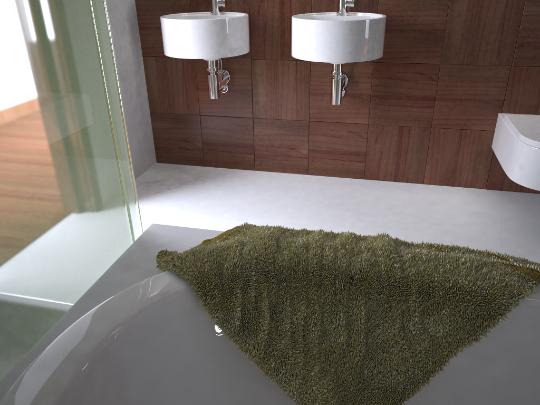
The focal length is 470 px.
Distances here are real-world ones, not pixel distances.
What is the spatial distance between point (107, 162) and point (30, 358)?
0.43 meters

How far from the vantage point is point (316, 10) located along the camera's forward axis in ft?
7.48

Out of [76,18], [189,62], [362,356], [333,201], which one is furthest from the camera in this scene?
[189,62]

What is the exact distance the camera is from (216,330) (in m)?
1.00

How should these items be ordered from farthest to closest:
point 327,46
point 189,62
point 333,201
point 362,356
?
point 189,62
point 333,201
point 327,46
point 362,356

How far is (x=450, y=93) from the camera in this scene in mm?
2299

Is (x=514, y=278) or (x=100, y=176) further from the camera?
(x=100, y=176)

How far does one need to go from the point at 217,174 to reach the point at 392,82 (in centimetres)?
108

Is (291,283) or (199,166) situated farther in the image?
(199,166)

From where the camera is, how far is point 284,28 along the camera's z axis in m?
2.36

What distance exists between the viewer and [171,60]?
8.44 ft

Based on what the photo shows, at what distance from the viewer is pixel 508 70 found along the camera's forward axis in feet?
7.21

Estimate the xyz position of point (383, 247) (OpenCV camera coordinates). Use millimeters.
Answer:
(243, 96, 1006)

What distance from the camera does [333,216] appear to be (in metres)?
2.22

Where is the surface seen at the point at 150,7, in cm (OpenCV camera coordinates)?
(-63, -103, 247)

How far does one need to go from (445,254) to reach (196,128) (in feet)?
6.45

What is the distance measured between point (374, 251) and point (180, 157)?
202cm

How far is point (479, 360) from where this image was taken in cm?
96

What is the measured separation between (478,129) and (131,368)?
208 centimetres

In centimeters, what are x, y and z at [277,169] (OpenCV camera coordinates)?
(4, -19, 271)

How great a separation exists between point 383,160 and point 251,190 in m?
0.73

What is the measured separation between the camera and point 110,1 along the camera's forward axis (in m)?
2.26

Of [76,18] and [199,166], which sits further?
[199,166]
